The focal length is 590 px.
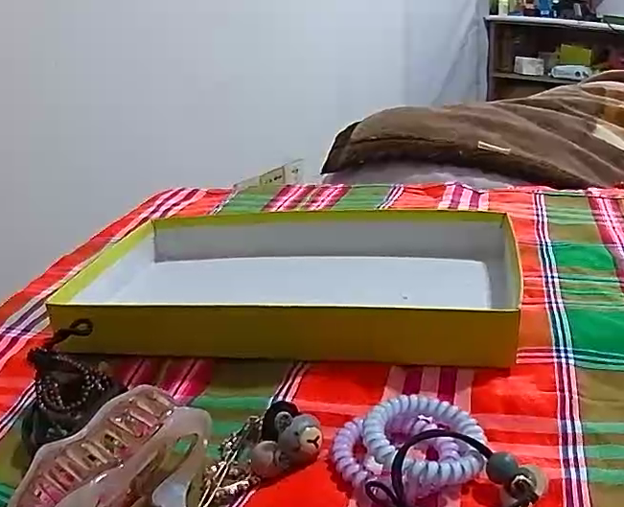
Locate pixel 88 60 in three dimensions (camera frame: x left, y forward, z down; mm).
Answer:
(434, 1026, -374)

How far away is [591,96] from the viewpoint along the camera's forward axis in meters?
1.03

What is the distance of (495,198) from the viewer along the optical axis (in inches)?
20.50

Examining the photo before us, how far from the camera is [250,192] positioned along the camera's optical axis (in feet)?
1.92

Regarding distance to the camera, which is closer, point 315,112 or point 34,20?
point 34,20

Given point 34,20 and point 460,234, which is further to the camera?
point 34,20

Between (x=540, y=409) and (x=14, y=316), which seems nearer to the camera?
(x=540, y=409)

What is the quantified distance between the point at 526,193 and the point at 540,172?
10.6 centimetres

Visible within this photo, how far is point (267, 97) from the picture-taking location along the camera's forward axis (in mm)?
1435

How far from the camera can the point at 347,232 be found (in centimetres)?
43.0

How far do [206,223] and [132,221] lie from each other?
0.15m

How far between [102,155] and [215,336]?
0.90 m

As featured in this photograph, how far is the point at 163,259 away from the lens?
0.47 meters

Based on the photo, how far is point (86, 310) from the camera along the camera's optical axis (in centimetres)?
32.6

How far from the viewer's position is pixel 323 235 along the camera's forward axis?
1.430ft

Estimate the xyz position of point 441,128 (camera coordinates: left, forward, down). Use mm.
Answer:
(-154, 709, -157)

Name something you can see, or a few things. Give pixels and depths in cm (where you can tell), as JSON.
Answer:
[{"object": "black elastic", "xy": [464, 498]}, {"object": "shallow yellow box", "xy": [291, 326], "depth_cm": 30.1}, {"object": "black band", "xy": [66, 393]}]

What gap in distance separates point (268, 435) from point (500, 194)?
0.37 m
